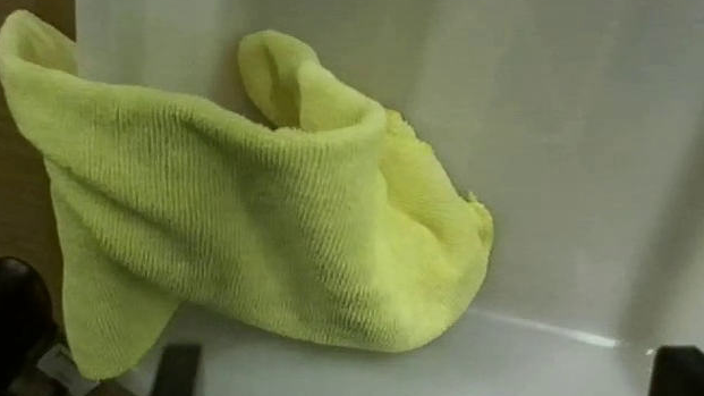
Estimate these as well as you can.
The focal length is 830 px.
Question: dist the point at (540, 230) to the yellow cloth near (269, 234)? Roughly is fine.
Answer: 6 inches

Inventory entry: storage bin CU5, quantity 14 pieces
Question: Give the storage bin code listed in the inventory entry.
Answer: CU5

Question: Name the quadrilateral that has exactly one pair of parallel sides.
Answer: A trapezoid (or trapezium)

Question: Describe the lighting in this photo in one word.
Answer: Dim

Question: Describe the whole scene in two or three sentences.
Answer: A crumpled, ribbed yellow-green cloth lies in what looks like a smooth, pale tray or basin, with part of it draped over the left edge. A brown surface and a shiny black object are partly visible at the left, and two dark gripper tips show along the bottom edge.

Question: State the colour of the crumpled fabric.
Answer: The fabric is yellow-green.

